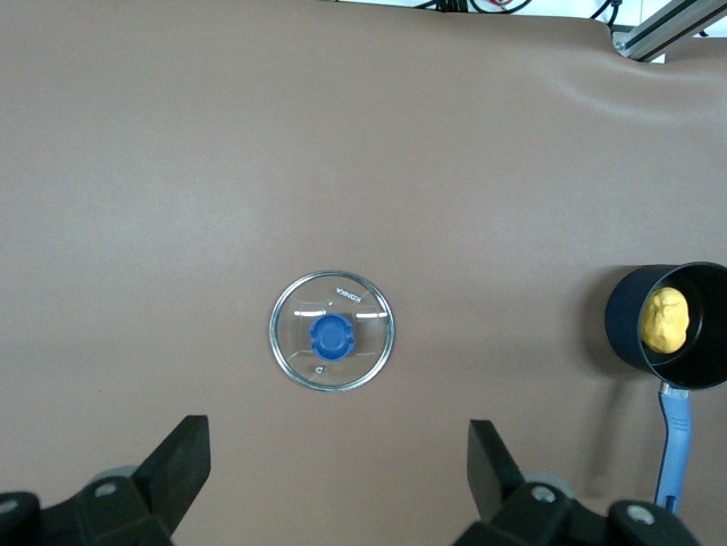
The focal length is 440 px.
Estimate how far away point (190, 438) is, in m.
0.134
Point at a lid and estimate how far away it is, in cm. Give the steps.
Location: (332, 323)
Opposite edges: (269, 331), (393, 331)
Apparent size = 393 - 269 = 124 px
Actual size ≈ 17.3 cm
Distance from the camera = focal length × actual size / apparent size = 440 × 17.3 / 124 = 61.4 cm
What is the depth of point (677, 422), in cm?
58.5
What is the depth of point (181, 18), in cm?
59.2
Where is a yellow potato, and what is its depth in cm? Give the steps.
Location: (665, 319)
Opposite edges: (665, 288), (665, 353)
Apparent size = 353 - 288 = 65 px
Actual size ≈ 9.0 cm
Distance from the camera = focal length × actual size / apparent size = 440 × 9.0 / 65 = 60.9 cm
